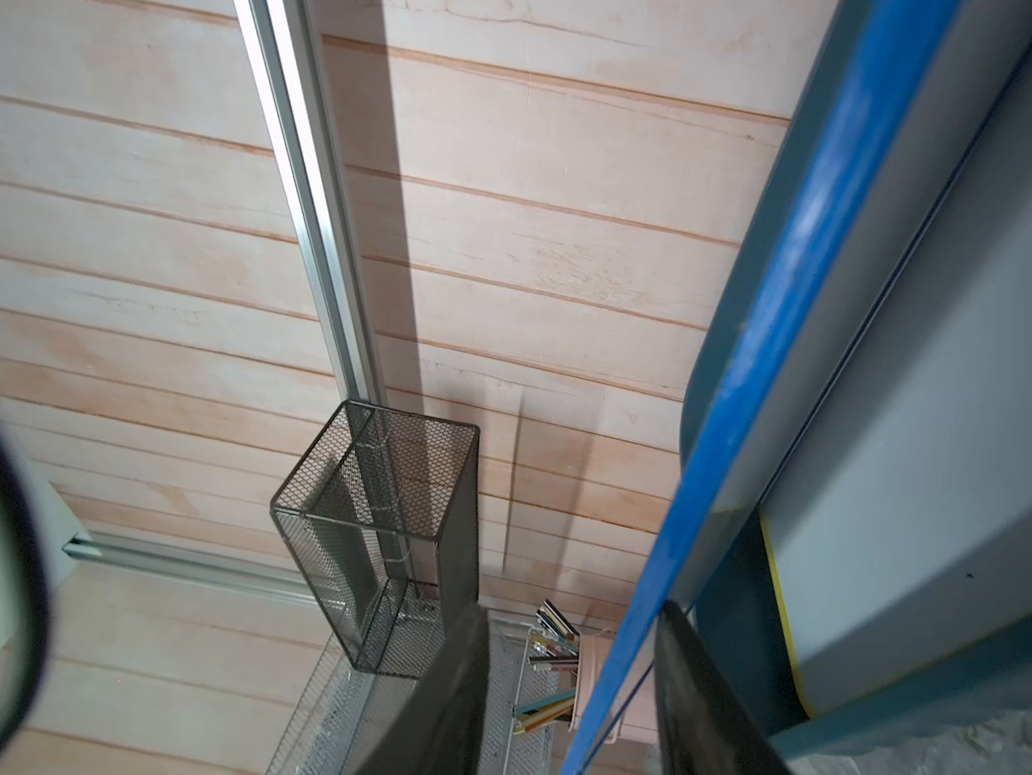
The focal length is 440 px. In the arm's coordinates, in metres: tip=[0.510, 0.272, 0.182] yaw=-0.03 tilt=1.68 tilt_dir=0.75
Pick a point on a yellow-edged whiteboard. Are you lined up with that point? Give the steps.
Yellow-edged whiteboard: at (988, 466)
Going straight down, the gripper lands at: (631, 638)
Error right in the picture ≈ 0.062 m
Error up in the picture ≈ 0.046 m
Picture right, in the arm's axes = (cos(yaw), sin(yaw)) = (cos(-0.03), sin(-0.03)) = (1.000, -0.030)
Picture up, in the arm's axes = (-sin(yaw), cos(yaw)) = (0.030, 1.000)
Move = error right · picture right + error up · picture up = 0.062 · (1.000, -0.030) + 0.046 · (0.030, 1.000) = (0.063, 0.044) m
Goal = tip + move = (0.510, 0.272) + (0.063, 0.044) = (0.573, 0.316) m
Length of the move = √(0.063² + 0.044²) = 0.077 m
Lined up (within 0.02 m)? 0.077 ≥ 0.02, so no
